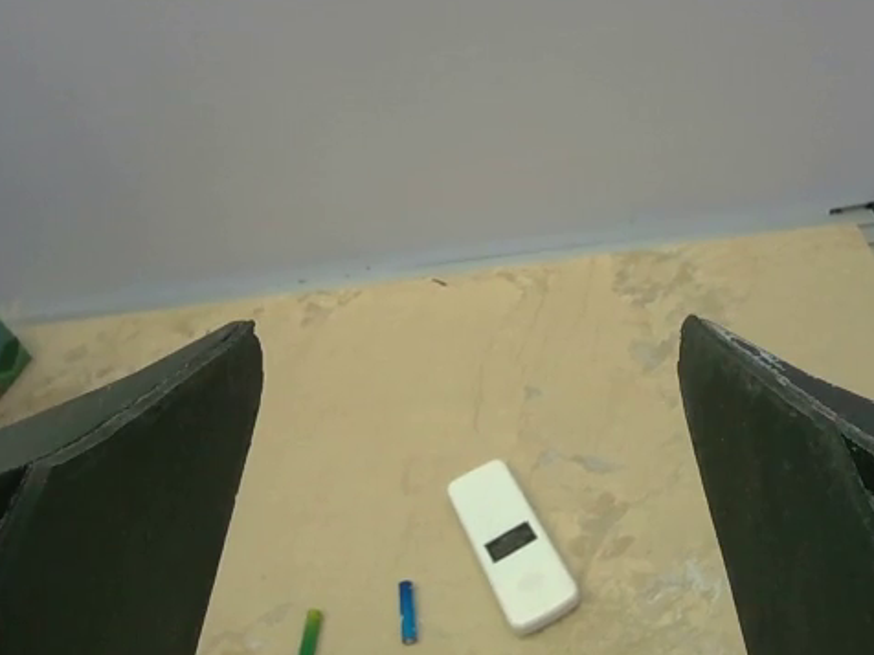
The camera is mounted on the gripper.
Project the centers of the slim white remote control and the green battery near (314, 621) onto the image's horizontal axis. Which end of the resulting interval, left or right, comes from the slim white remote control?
right
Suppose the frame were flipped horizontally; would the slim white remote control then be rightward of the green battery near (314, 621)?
no
